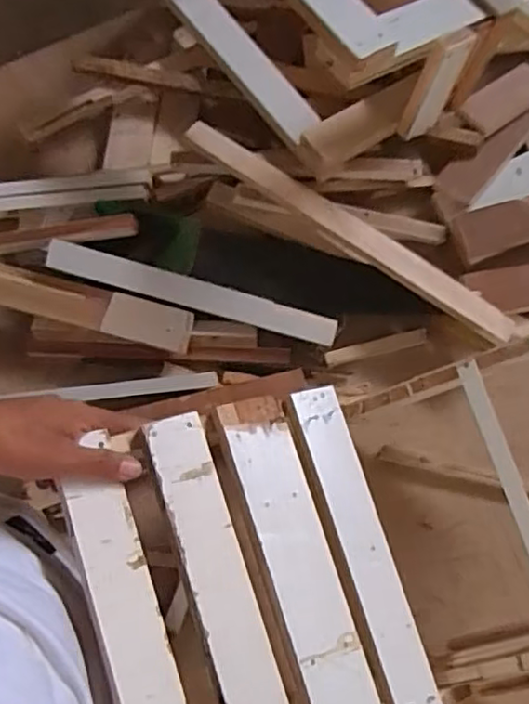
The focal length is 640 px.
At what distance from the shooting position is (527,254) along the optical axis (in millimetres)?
747

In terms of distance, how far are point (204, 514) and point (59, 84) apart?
0.580 meters

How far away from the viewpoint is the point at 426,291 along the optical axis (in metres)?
0.719

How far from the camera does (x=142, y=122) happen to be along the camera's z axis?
0.823 meters

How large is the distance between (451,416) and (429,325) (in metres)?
0.108

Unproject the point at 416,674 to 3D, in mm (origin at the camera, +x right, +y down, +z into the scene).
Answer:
(136, 293, 541)

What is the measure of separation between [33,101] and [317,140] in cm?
35.7

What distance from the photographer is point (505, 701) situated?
0.633m

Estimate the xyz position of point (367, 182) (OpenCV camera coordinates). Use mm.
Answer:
(121, -192, 771)

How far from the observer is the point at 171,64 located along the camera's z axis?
816 mm

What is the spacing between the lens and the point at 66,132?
82.6 cm

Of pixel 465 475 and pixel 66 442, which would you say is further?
pixel 465 475

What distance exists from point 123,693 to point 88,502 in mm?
142

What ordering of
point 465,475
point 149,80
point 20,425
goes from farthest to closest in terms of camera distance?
point 149,80 > point 465,475 > point 20,425

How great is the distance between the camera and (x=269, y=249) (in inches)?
29.38

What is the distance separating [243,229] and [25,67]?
35.6 centimetres

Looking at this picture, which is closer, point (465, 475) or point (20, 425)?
point (20, 425)

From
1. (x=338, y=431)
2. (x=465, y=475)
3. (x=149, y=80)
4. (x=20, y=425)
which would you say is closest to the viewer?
(x=20, y=425)

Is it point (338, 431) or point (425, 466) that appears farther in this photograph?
point (425, 466)

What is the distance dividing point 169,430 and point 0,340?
322mm

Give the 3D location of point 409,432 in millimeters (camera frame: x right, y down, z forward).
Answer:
(166, 96, 718)

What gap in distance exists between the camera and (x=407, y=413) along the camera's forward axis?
719 millimetres

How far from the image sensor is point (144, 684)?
0.447 meters
